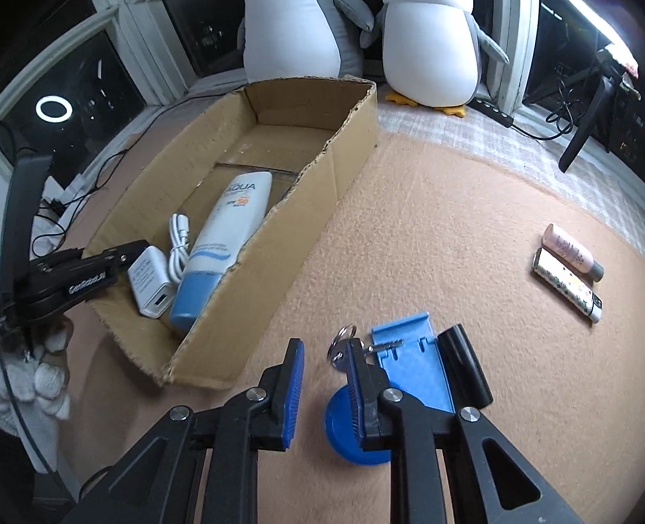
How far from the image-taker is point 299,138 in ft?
0.80

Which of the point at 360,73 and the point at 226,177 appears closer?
the point at 226,177

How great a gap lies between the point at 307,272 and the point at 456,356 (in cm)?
10.8

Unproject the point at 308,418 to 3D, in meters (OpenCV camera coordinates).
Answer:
(-0.008, 0.090, 0.127)

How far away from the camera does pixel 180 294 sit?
0.13 metres

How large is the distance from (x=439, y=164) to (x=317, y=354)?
0.635 ft

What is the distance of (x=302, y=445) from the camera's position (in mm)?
119

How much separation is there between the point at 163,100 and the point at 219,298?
68.1 centimetres

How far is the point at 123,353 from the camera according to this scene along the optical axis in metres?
0.17

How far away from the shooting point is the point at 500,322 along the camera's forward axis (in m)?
0.13

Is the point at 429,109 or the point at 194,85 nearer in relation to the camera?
the point at 429,109

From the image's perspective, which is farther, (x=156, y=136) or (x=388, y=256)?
(x=156, y=136)

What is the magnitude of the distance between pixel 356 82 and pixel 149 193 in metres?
0.21

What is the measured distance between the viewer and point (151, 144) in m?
0.36

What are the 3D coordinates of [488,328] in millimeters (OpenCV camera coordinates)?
(106, 40, 133)

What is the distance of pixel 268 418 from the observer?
67 millimetres

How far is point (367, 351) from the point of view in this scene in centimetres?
14.0

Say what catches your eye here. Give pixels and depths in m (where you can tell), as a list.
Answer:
- white sunscreen tube (228, 237): 0.154 m
- tripod leg (587, 130)
- black bar (465, 371): 0.113 m
- white charger (152, 287): 0.155 m
- cardboard box (348, 159): 0.170 m
- blue phone stand (413, 365): 0.128 m
